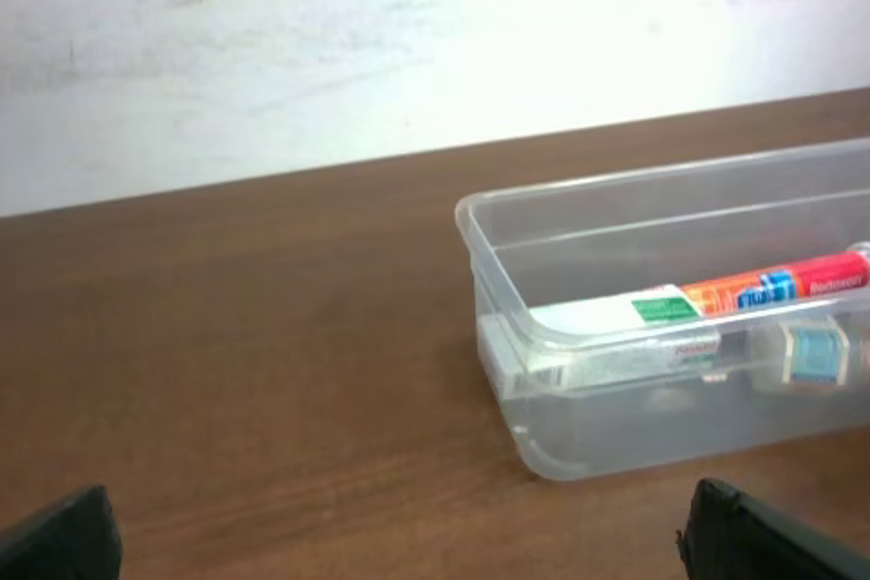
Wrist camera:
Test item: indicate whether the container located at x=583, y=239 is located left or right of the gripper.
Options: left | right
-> right
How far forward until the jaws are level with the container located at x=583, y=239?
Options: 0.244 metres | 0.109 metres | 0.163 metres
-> 0.244 metres
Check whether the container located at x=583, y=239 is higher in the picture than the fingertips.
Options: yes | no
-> yes
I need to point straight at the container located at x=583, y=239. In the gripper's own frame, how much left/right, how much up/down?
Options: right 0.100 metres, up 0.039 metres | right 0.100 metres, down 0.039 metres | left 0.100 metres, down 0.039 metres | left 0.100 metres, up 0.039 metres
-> right 0.100 metres, down 0.039 metres
